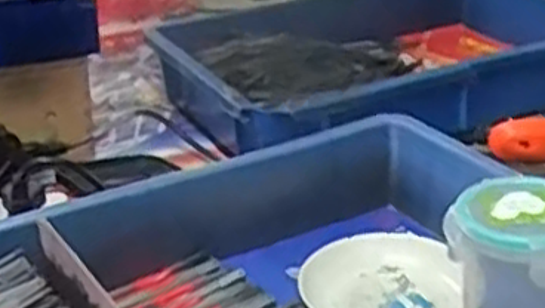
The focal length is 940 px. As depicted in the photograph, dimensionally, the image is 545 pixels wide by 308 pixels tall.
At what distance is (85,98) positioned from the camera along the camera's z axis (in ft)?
2.712

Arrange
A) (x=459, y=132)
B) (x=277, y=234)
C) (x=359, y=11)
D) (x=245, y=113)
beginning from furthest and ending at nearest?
1. (x=359, y=11)
2. (x=459, y=132)
3. (x=245, y=113)
4. (x=277, y=234)

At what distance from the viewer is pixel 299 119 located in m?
0.766

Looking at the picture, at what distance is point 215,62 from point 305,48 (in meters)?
0.105

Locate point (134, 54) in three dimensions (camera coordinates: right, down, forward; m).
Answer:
(-0.166, -0.120, 1.126)

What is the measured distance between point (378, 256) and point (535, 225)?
17.2 cm

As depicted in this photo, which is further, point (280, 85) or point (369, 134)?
point (280, 85)

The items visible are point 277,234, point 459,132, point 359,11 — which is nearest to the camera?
point 277,234

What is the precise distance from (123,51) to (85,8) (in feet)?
1.090

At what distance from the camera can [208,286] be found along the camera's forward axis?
0.616 m

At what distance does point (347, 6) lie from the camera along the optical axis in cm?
106.2

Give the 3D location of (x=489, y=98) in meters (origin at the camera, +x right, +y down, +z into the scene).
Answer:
(0.199, -0.051, 0.859)

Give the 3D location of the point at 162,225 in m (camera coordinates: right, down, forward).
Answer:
(-0.076, 0.049, 0.645)

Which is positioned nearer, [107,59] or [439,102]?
[439,102]

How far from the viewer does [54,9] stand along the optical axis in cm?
80.7

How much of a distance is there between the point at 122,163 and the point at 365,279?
10.82 inches

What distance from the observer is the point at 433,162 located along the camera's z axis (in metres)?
0.719

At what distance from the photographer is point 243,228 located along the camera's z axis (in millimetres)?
685

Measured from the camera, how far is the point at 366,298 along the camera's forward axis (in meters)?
0.629

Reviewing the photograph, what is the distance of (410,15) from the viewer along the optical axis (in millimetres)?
1130

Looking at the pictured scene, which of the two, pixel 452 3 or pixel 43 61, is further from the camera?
pixel 452 3

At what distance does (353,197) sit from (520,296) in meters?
0.204
